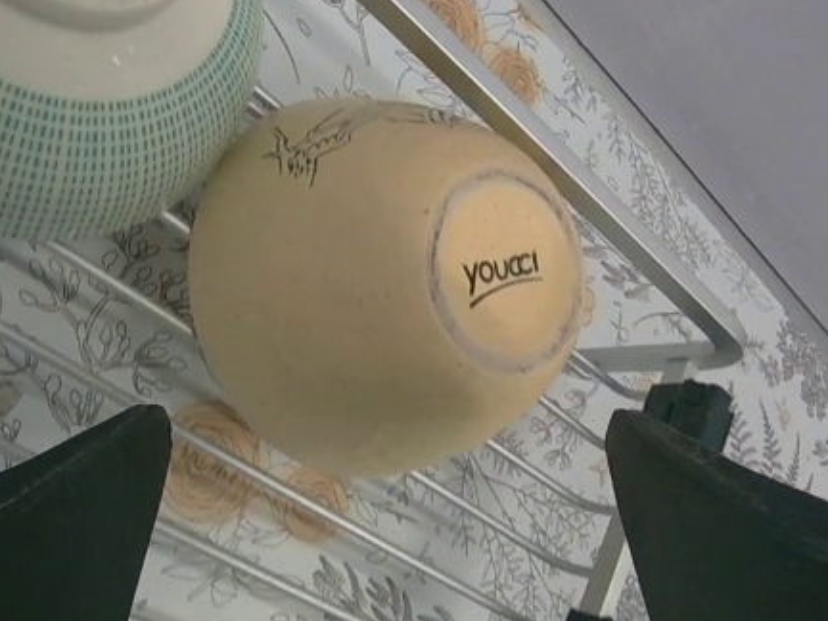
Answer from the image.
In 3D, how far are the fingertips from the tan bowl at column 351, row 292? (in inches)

1.3 inches.

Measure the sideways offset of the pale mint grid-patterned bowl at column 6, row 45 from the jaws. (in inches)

2.8 inches left.

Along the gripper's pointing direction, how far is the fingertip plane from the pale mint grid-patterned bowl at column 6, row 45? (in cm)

4.9 centimeters.

